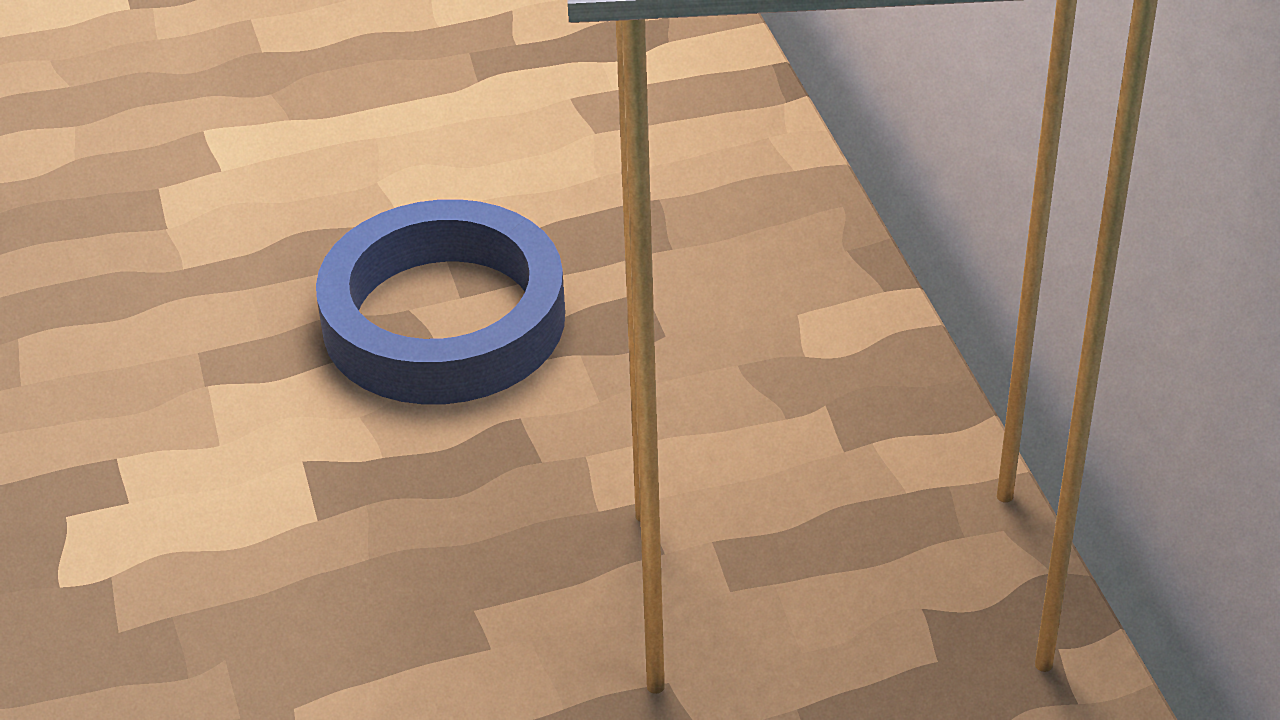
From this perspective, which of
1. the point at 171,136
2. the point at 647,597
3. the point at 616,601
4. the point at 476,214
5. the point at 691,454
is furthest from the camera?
the point at 171,136

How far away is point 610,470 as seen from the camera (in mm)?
899

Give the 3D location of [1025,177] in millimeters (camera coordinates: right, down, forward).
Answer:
(154, -73, 899)

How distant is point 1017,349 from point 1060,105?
0.11 metres

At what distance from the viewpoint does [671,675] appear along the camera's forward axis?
82.3cm

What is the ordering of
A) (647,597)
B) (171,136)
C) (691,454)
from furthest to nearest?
(171,136), (691,454), (647,597)

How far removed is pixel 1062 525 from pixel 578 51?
43.5 centimetres

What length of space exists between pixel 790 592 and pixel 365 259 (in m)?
0.25

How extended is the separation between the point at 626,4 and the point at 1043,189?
0.737ft

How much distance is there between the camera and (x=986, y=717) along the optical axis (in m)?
0.81

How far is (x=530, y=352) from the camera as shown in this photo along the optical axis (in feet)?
3.06

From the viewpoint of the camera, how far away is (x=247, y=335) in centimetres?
96.2

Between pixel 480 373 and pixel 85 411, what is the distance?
0.17 metres

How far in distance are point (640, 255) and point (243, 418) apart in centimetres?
30.6

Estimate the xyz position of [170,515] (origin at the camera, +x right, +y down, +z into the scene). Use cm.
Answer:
(-18.5, 6.1, 88.7)

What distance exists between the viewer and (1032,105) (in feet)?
2.87

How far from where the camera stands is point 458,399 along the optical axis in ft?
3.04

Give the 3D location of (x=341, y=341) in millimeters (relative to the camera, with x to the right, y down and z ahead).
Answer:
(-123, -8, 927)

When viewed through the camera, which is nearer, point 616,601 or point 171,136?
point 616,601

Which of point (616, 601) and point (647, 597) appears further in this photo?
point (616, 601)

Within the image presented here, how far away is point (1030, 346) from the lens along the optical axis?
0.82m

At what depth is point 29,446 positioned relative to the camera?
917 mm
